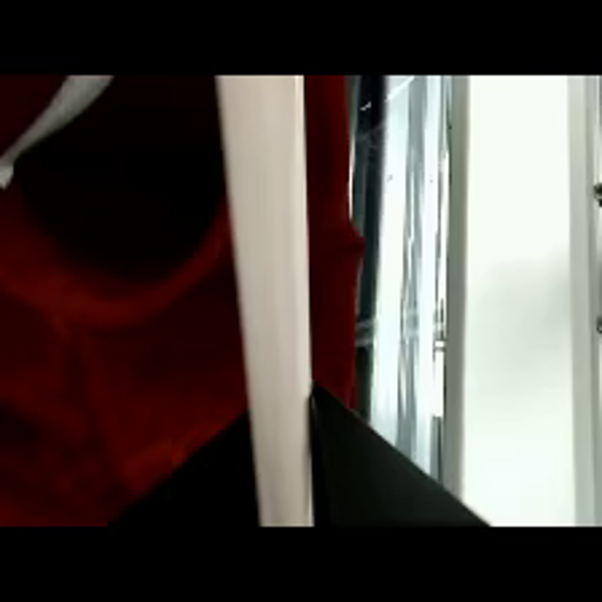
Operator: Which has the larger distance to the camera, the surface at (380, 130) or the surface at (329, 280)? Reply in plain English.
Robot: I'd go with the surface at (380, 130).
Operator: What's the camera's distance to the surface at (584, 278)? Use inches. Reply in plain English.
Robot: I'd estimate 13 inches.
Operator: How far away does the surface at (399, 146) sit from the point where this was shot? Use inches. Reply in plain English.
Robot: Estimated at 12 inches.
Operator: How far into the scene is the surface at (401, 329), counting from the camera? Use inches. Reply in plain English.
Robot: Somewhere near 12 inches.
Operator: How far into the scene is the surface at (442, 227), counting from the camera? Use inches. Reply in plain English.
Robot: I'd estimate 12 inches.
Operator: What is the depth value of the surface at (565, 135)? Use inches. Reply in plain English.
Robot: Estimated at 13 inches.
